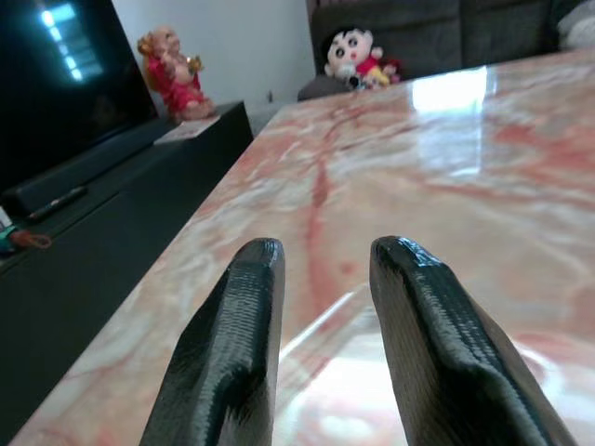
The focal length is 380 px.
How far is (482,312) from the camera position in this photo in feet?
0.22

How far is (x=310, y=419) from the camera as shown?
183mm

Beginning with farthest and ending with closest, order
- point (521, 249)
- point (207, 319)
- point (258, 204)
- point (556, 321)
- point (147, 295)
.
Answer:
point (258, 204) → point (147, 295) → point (521, 249) → point (556, 321) → point (207, 319)

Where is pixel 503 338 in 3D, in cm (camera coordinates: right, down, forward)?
(3.3, 1.9, 6.2)

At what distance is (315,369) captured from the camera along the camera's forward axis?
0.21m

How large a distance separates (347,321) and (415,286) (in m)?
0.17

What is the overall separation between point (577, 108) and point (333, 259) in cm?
39.9

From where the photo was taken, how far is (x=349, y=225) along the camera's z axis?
1.131 feet

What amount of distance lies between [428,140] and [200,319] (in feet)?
1.54

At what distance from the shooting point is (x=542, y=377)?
0.579 ft

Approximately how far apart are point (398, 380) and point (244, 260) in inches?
1.64

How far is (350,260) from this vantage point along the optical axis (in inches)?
11.62

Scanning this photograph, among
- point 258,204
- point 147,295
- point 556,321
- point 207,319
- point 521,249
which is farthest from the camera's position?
point 258,204

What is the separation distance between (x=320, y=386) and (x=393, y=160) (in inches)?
12.38

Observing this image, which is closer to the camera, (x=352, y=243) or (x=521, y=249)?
(x=521, y=249)

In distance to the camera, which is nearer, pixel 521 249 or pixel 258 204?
pixel 521 249

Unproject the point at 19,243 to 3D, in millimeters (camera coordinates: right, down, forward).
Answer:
(-641, 52, 850)

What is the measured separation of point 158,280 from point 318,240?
0.14 m

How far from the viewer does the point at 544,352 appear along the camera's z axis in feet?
0.62

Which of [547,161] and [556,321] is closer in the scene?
[556,321]

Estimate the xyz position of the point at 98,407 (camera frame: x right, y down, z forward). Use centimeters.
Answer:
(-12.0, 11.0, 22.0)

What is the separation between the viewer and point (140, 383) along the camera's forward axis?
0.23 metres

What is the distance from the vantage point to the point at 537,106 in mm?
501
